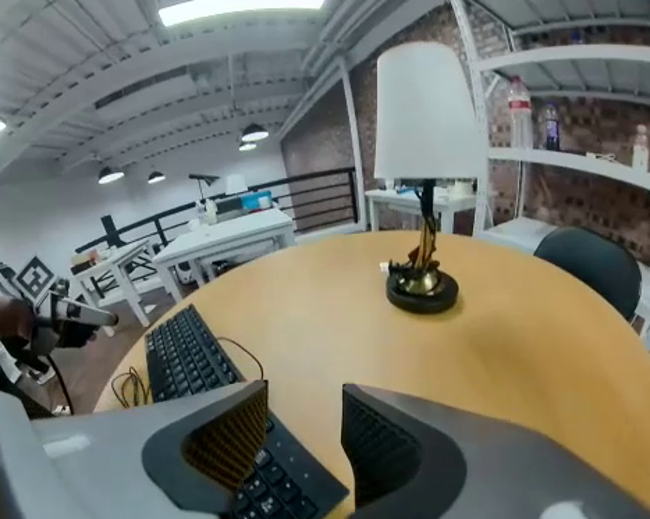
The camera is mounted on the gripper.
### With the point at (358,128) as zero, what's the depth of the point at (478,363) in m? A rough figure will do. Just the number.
-2.6

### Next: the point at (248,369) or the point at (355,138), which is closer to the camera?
point at (248,369)

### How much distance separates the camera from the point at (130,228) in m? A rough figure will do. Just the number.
2.2

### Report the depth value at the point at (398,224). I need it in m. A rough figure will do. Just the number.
2.7

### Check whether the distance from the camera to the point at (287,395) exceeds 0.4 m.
No

